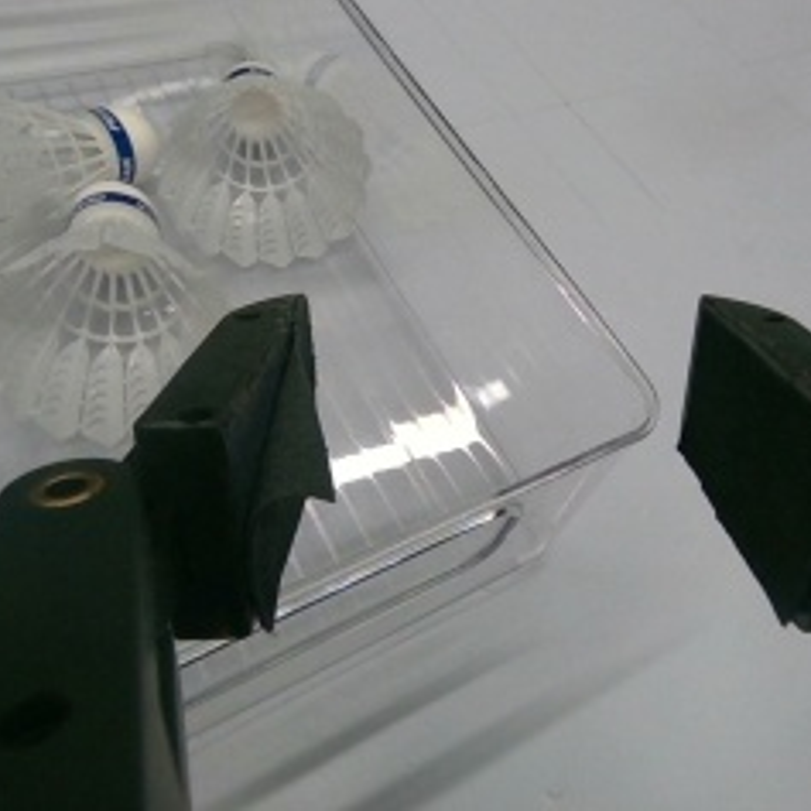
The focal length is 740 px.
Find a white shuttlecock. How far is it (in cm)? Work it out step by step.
Pixel: (265, 162)
Edge pixels: (174, 134), (358, 208)
Apparent span = √((358 − 174)² + (208 − 134)²) = 198 px
True span ≈ 6.4 cm
Distance = focal length × true span ÷ apparent span = 740 × 6.4 ÷ 198 = 23.9 cm
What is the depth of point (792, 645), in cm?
21.6
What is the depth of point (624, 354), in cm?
25.9
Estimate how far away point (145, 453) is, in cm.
7.6
